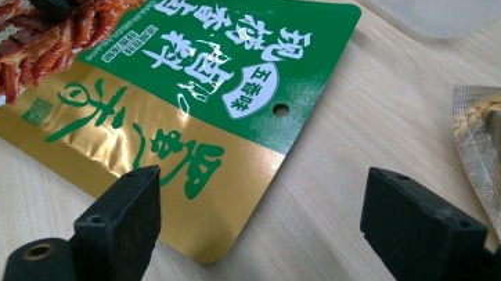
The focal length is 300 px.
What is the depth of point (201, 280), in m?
0.121
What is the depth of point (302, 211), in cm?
13.2
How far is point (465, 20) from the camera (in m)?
0.177
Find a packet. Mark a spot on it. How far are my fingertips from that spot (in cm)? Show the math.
Where the fingertips would meet: at (255, 185), depth ≈ 11.2 cm
Packet: at (487, 110), depth ≈ 12.6 cm
Forward = object depth − fingertip depth = 12.6 − 11.2 = 1.4 cm
Right of the fingertips ≈ 9.9 cm
Down from the fingertips ≈ -3.1 cm
Total distance = √(forward² + right² + down²) = √(1.4² + 9.9² + (-3.1)²) = 10.5 cm
